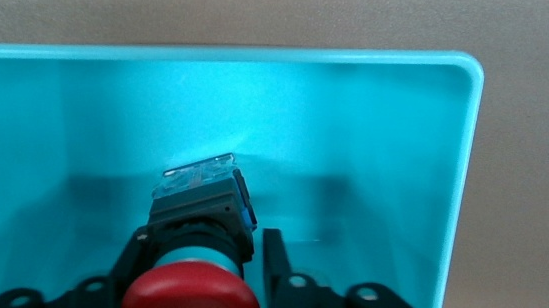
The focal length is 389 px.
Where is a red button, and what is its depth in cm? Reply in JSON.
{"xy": [190, 304], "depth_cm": 10.6}
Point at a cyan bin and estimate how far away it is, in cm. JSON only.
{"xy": [419, 160], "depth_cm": 12.6}
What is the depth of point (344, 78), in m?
0.17
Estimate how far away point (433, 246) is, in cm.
11.8
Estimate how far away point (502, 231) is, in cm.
19.3
